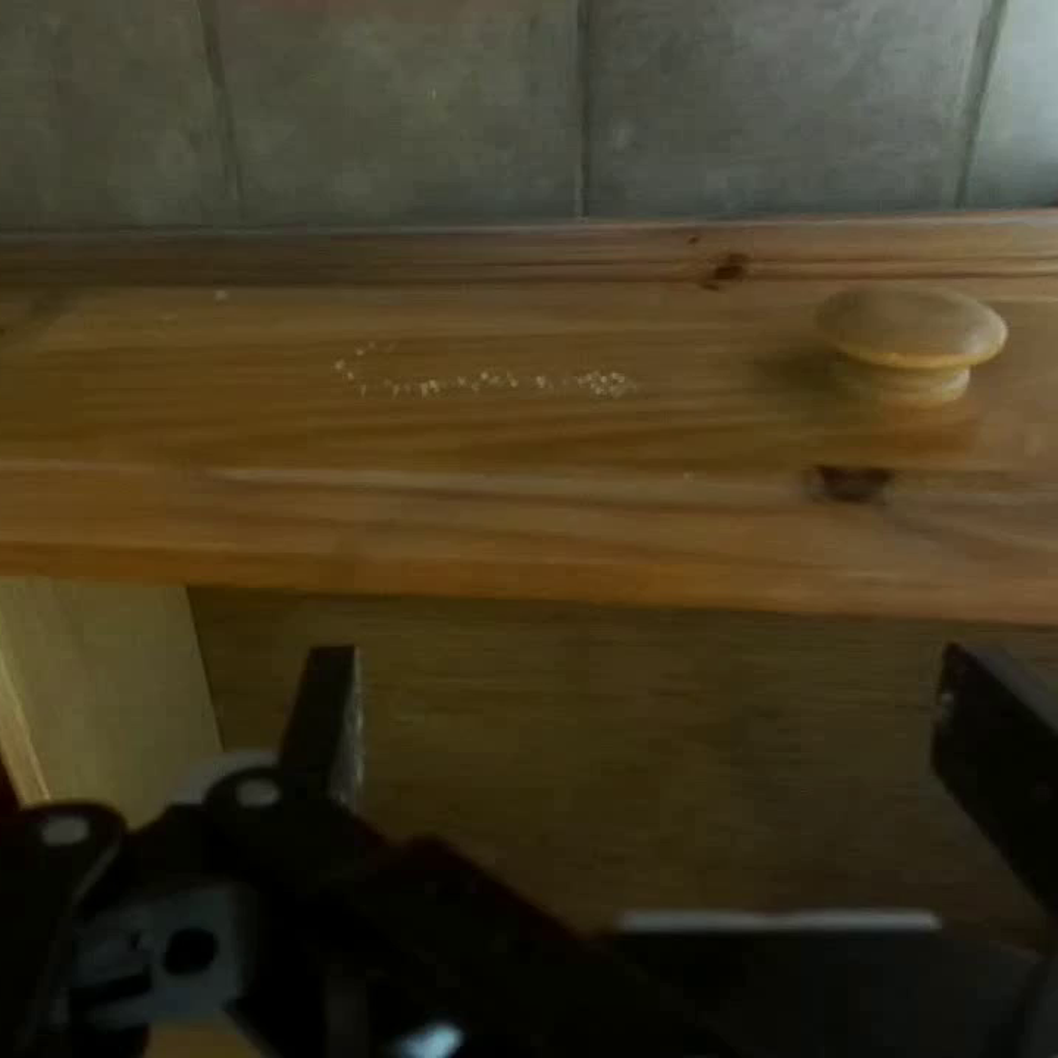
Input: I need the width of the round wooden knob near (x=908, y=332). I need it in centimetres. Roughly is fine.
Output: I'd put it at 4 centimetres.
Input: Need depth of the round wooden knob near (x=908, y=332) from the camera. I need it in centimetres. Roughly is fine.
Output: It's roughly 26 centimetres from the lens.
